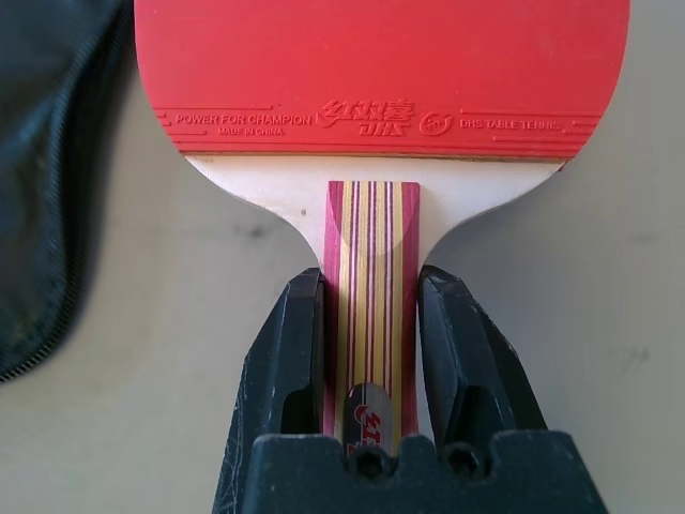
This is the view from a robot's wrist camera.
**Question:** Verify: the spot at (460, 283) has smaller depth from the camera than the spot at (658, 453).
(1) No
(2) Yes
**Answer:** 2

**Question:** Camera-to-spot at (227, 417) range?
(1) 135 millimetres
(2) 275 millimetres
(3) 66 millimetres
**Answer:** 1

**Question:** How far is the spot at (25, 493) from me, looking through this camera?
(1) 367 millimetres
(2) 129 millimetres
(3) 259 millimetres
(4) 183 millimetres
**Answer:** 2

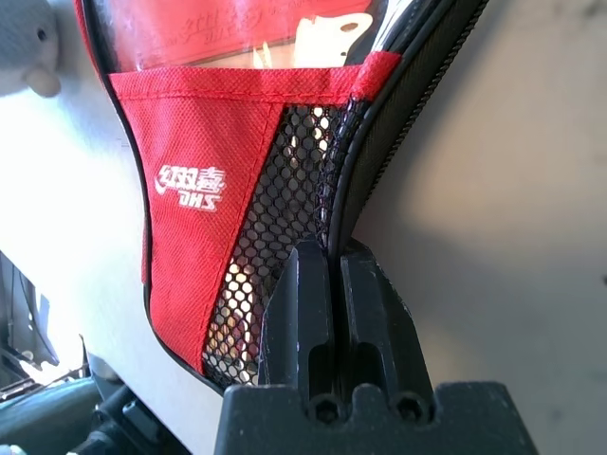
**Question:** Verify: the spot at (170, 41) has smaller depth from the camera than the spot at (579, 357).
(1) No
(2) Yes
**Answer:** 1

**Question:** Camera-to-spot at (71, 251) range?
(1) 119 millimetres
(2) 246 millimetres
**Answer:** 2

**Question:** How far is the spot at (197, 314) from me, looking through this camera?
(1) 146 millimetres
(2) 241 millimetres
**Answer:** 1

